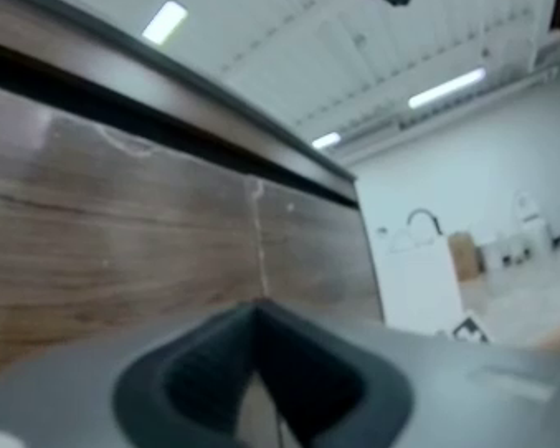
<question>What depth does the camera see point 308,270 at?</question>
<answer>0.30 m</answer>
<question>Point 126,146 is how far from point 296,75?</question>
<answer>3.21 m</answer>
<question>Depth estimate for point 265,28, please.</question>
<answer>2.03 m</answer>
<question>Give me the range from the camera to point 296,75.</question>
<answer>2.77 m</answer>
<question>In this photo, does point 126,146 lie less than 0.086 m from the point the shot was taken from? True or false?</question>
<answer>false</answer>
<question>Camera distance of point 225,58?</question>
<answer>2.32 m</answer>
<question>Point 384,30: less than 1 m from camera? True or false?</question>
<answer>false</answer>
